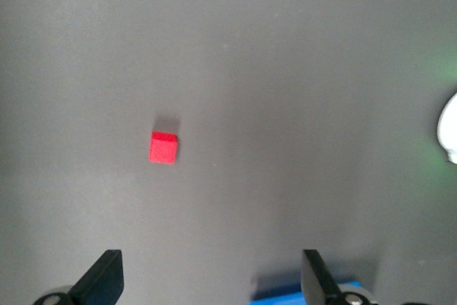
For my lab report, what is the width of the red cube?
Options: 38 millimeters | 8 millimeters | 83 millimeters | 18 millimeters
38 millimeters
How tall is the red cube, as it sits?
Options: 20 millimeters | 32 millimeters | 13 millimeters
32 millimeters
